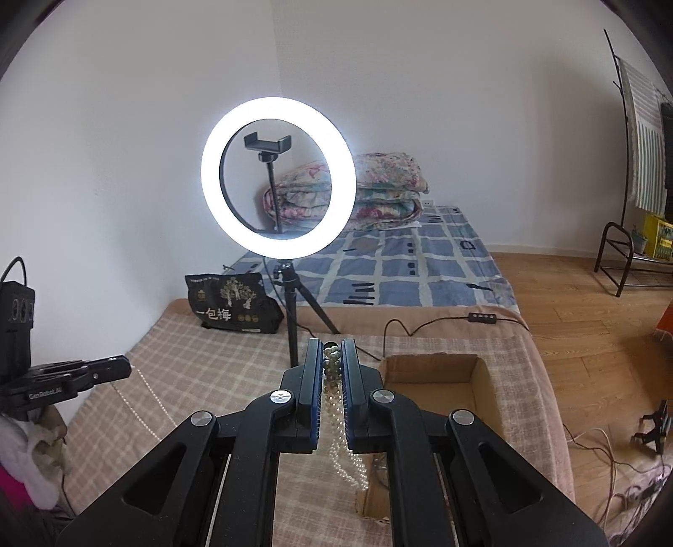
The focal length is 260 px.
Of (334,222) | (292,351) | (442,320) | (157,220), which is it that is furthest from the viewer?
(157,220)

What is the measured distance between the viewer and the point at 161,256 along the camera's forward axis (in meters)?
0.67

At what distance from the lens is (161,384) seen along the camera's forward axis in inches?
17.38

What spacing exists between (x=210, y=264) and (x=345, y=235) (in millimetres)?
575

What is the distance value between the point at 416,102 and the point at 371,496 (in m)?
1.65

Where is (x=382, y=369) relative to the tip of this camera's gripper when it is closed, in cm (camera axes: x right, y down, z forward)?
(8.0, 10.3, 25.1)

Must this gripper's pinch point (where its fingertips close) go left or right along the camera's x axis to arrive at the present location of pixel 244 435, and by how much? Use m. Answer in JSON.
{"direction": "left", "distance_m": 0.025}

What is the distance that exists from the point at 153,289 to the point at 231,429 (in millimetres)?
772

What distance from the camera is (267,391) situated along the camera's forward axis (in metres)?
0.43

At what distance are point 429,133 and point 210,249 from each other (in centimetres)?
130.3

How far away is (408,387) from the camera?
39.3 cm

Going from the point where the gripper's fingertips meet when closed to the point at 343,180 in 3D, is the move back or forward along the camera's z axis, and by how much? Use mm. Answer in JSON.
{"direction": "forward", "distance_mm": 190}

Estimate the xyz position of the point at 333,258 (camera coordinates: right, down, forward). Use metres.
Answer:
(0.010, -0.075, 0.922)

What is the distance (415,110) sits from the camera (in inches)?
47.32

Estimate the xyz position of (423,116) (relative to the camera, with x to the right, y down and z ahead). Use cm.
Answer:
(53.2, -93.4, 120.6)

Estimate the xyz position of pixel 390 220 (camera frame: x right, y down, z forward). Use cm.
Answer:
(26.2, -26.2, 110.3)

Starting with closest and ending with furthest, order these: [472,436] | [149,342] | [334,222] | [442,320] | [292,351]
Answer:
[472,436], [334,222], [292,351], [442,320], [149,342]

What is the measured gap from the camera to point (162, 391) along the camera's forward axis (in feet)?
1.40

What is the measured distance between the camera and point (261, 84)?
1.08 meters

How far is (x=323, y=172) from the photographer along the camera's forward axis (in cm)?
105.6

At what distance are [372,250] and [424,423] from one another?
2.952ft

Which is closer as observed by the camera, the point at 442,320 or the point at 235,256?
the point at 442,320

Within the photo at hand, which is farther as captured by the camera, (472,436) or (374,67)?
(374,67)

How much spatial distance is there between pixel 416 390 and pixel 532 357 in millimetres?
254

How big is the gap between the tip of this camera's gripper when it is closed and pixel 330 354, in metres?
0.01

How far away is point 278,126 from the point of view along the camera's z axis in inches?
12.39

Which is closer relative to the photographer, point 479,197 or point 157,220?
point 157,220
